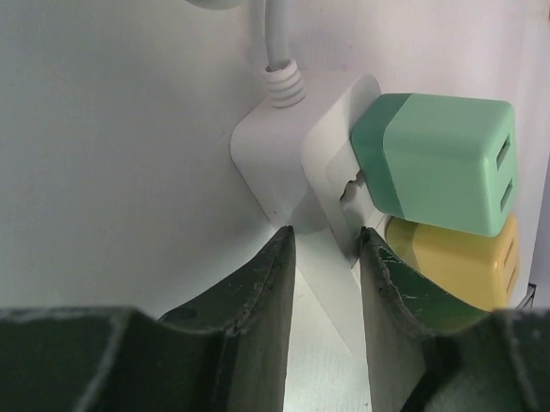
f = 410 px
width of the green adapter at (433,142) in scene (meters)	0.05
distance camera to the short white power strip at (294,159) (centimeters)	12
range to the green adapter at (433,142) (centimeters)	11
